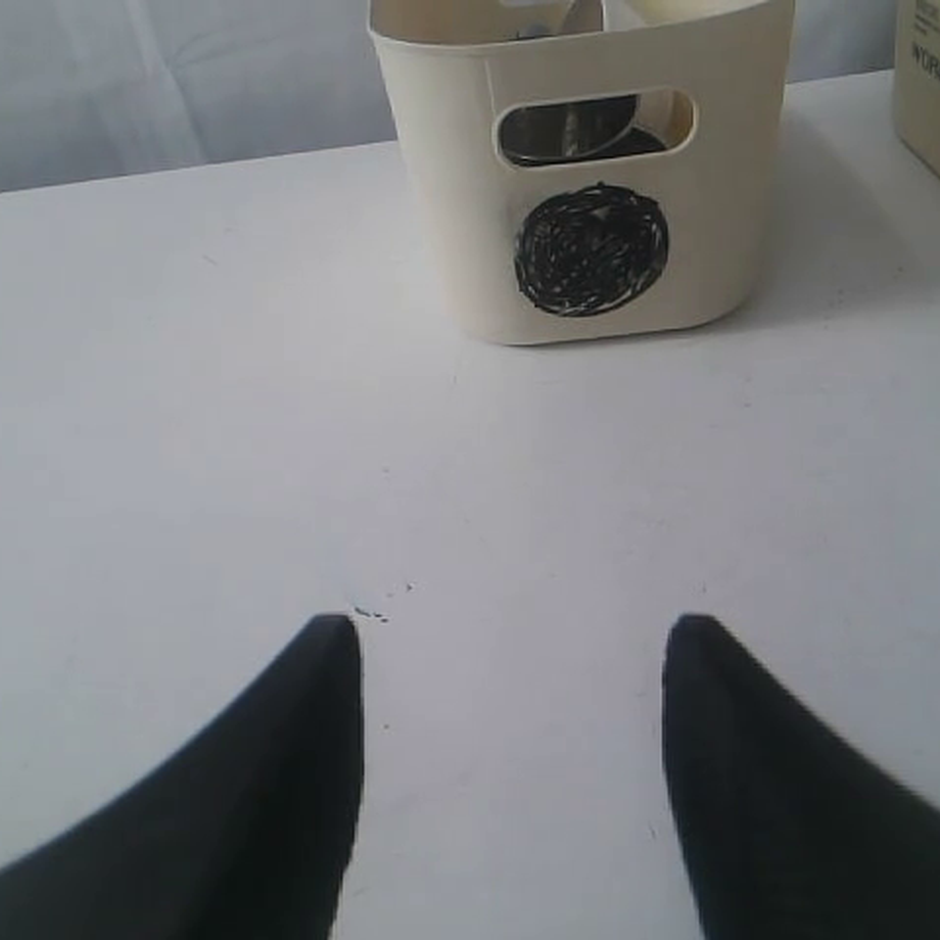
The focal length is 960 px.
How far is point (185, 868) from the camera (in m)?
0.071
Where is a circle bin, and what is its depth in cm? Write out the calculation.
Position in the image: (447, 218)
Endpoints: (412, 173), (774, 173)
Size in the image = 774 − 412 = 362 px
True size ≈ 14.5 cm
Depth = focal length × true size ÷ size in the image = 960 × 14.5 ÷ 362 = 38.5 cm
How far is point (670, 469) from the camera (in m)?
0.362
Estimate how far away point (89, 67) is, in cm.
66.1
